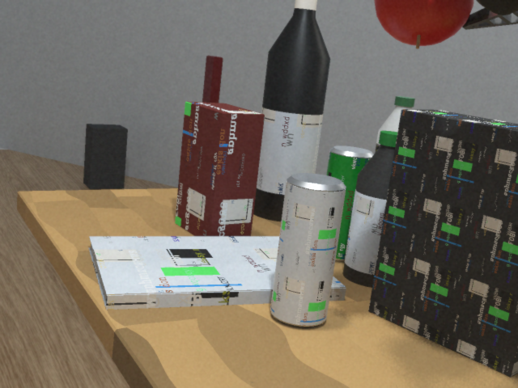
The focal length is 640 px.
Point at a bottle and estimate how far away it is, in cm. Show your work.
Position in the image: (291, 107)
Opposite edges: (262, 106), (322, 113)
Apparent size = √((322 − 262)² + (113 − 106)²) = 60 px
Real size ≈ 8.4 cm
Depth = focal length × real size ÷ apparent size = 640 × 8.4 ÷ 60 = 89.6 cm
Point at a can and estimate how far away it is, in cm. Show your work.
Position in the image: (307, 249)
Opposite edges: (298, 327), (317, 173)
Apparent size = √((317 − 298)² + (327 − 173)²) = 155 px
Real size ≈ 13.9 cm
Depth = focal length × real size ÷ apparent size = 640 × 13.9 ÷ 155 = 57.4 cm
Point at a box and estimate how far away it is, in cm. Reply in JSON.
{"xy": [218, 170], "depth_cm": 75.8}
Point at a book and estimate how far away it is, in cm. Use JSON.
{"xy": [187, 271], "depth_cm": 64.8}
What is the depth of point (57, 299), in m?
2.35
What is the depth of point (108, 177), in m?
3.96
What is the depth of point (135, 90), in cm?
424.8
